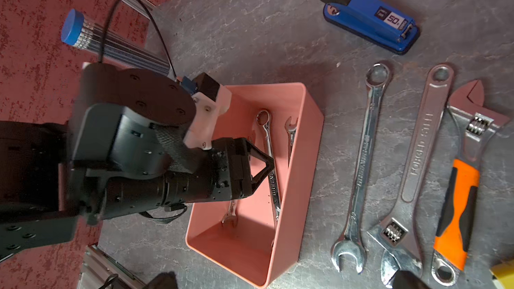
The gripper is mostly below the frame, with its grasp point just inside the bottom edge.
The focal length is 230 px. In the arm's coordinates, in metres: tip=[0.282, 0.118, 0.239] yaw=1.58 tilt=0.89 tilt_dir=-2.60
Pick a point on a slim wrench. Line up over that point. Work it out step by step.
Slim wrench: pixel (263, 112)
Where the gripper would land: (382, 246)
Offset right in the image ≈ -0.175 m
Offset up in the image ≈ 0.199 m
Image right, in the arm's axes = (cos(yaw), sin(yaw)) = (cos(1.58), sin(1.58)) = (-0.009, 1.000)
Image up, in the arm's axes = (-sin(yaw), cos(yaw)) = (-1.000, -0.009)
Move = offset right · image right + offset up · image up = -0.175 · (-0.009, 1.000) + 0.199 · (-1.000, -0.009) = (-0.197, -0.177) m
New position = tip + move = (0.282, 0.118) + (-0.197, -0.177) = (0.085, -0.059) m
Length of the move = √((-0.197)² + (-0.177)²) = 0.265 m
Lined up before the move (within 0.02 m)? 0.265 ≥ 0.02, so no
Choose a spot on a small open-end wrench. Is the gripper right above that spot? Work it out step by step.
Small open-end wrench: pixel (348, 245)
Where the gripper would land: (382, 246)
Offset right in the image ≈ -0.042 m
Offset up in the image ≈ -0.002 m
Image right, in the arm's axes = (cos(yaw), sin(yaw)) = (cos(1.58), sin(1.58)) = (-0.009, 1.000)
Image up, in the arm's axes = (-sin(yaw), cos(yaw)) = (-1.000, -0.009)
Move = offset right · image right + offset up · image up = -0.042 · (-0.009, 1.000) + (-0.002) · (-1.000, -0.009) = (0.002, -0.042) m
New position = tip + move = (0.282, 0.118) + (0.002, -0.042) = (0.284, 0.076) m
Length of the move = √(0.002² + (-0.042)²) = 0.042 m
Lined up (within 0.02 m)? 0.042 ≥ 0.02, so no
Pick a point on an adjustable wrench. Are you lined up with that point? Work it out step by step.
Adjustable wrench: pixel (394, 233)
Where the gripper would land: (382, 246)
Offset right in the image ≈ 0.014 m
Offset up in the image ≈ 0.013 m
Image right, in the arm's axes = (cos(yaw), sin(yaw)) = (cos(1.58), sin(1.58)) = (-0.009, 1.000)
Image up, in the arm's axes = (-sin(yaw), cos(yaw)) = (-1.000, -0.009)
Move = offset right · image right + offset up · image up = 0.014 · (-0.009, 1.000) + 0.013 · (-1.000, -0.009) = (-0.013, 0.014) m
New position = tip + move = (0.282, 0.118) + (-0.013, 0.014) = (0.269, 0.132) m
Length of the move = √((-0.013)² + 0.014²) = 0.019 m
Lined up (within 0.02 m)? 0.019 < 0.02, so yes
